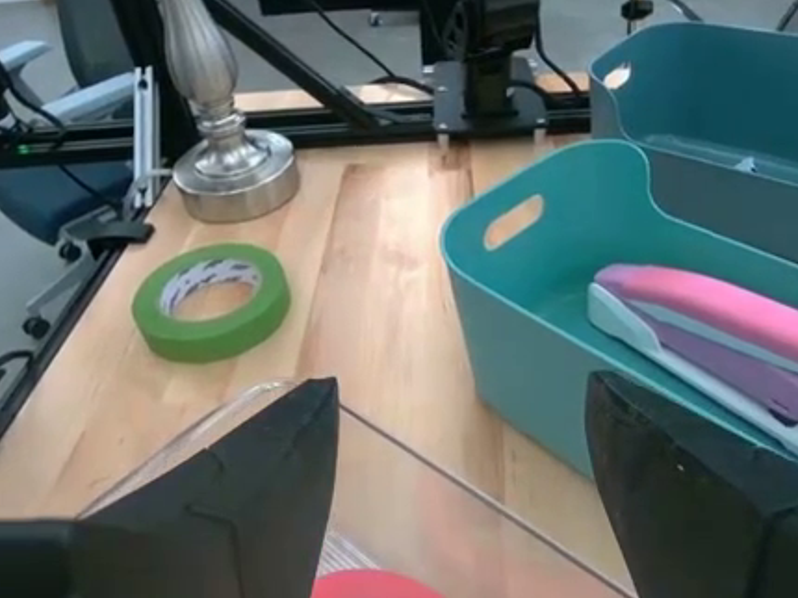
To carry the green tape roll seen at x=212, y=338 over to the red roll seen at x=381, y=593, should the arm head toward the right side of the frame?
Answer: Yes
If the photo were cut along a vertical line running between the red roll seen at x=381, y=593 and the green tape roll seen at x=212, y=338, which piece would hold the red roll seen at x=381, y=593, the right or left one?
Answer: Right
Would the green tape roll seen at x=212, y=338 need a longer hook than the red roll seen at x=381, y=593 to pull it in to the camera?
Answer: Yes
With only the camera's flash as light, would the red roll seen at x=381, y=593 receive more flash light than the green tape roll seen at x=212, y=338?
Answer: Yes
